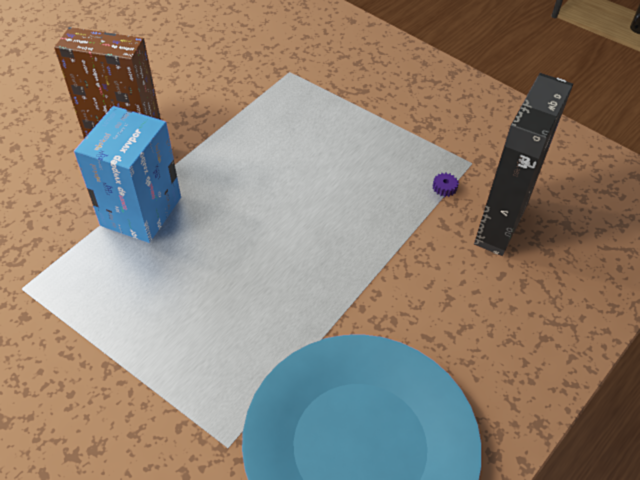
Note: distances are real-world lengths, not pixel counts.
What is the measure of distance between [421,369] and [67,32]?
517mm

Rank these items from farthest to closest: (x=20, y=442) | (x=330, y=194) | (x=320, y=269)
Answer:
(x=330, y=194)
(x=320, y=269)
(x=20, y=442)

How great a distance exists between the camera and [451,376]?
27.58 inches

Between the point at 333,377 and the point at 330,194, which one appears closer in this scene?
the point at 333,377

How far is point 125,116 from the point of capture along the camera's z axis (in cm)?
74.7

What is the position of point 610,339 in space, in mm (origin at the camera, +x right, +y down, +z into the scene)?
(301, 103, 731)

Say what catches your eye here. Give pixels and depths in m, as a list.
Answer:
- gear (445, 184): 0.844 m

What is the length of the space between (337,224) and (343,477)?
0.30 m

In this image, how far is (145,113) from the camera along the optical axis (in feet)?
2.63

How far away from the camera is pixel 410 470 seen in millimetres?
637

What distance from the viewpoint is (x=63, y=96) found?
3.110 ft

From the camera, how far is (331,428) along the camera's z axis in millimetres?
660

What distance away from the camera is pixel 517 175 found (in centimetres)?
70.0

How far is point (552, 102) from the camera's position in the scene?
68.2 centimetres

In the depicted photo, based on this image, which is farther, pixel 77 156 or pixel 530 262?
pixel 530 262

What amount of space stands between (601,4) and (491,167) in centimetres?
186.8

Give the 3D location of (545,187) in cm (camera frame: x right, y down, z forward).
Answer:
(27.5, -6.4, 86.2)

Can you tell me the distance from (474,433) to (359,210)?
298mm
